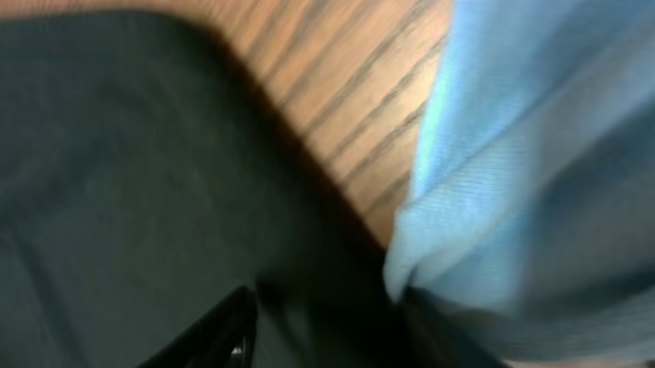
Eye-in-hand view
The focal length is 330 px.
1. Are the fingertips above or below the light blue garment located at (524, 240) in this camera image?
Below.
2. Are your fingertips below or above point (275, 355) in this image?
Above.
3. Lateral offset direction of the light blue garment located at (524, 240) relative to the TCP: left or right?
Right.
